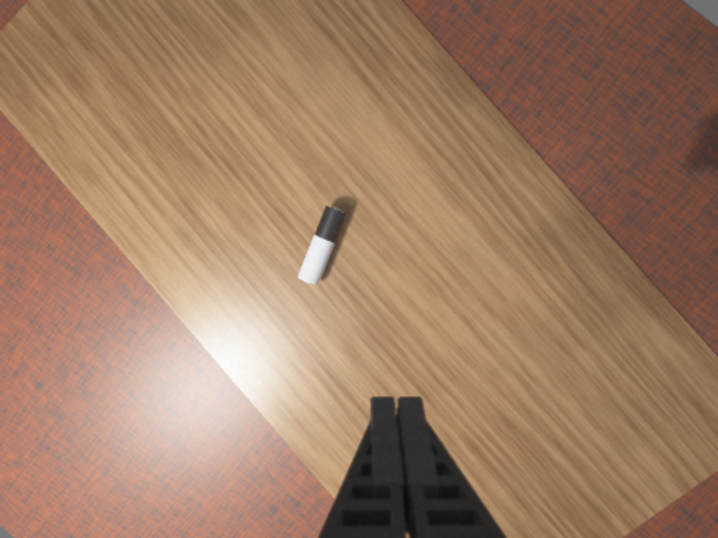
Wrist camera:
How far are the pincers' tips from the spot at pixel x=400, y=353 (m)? 0.16
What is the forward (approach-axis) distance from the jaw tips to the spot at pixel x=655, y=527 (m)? 0.09
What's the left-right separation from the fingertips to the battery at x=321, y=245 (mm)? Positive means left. 35
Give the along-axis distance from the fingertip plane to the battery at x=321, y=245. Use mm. 161
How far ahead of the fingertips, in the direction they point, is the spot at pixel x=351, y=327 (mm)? 154
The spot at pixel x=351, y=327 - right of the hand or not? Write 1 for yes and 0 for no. 0
